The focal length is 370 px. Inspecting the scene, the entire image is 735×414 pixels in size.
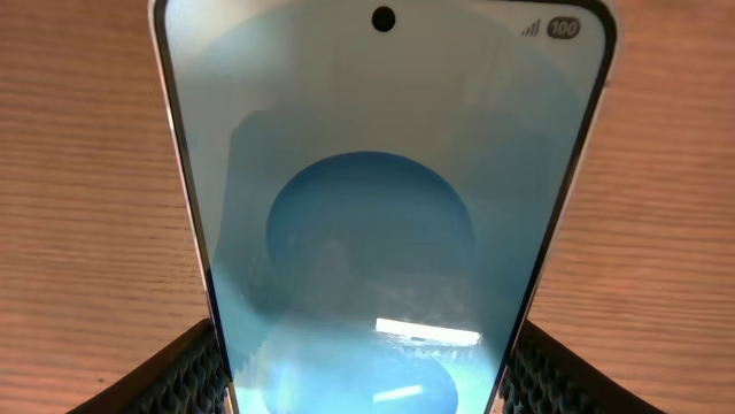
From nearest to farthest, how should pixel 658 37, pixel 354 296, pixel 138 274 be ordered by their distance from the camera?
1. pixel 354 296
2. pixel 658 37
3. pixel 138 274

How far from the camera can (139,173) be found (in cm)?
13.3

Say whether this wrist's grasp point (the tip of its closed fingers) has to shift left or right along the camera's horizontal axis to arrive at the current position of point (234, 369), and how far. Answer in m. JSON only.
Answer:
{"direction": "left", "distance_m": 0.031}

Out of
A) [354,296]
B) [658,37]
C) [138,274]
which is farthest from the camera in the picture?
[138,274]

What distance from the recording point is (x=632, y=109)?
0.133 m

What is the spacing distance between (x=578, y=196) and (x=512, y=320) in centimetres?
8.5

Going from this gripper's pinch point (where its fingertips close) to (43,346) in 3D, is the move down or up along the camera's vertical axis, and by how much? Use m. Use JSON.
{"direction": "down", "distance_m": 0.025}

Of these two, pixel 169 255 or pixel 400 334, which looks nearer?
pixel 400 334

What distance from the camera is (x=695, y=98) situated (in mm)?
133

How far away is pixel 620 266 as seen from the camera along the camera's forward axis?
15.4cm

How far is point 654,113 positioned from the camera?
0.134 metres

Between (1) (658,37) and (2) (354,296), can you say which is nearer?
(2) (354,296)

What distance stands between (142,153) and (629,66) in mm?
173

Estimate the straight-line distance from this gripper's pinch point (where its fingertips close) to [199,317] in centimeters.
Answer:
9.2

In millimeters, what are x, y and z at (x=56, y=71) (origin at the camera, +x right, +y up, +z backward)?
(-103, 45, -121)

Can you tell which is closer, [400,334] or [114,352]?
[400,334]

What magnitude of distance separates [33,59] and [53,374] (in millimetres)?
130

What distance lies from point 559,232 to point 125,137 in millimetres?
165

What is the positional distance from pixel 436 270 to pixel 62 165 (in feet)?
0.453

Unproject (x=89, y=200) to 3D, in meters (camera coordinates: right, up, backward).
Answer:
(-0.103, 0.003, -0.136)

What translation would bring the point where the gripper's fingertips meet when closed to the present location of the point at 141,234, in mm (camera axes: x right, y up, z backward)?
(-86, 24, -46)

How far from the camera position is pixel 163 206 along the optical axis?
0.138 meters

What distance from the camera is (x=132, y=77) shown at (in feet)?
0.402

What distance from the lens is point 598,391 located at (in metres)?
0.062

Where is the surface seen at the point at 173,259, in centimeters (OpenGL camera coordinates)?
(-7.7, -2.0, -14.5)

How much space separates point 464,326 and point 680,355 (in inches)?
6.26

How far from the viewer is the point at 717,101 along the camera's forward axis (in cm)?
13.3
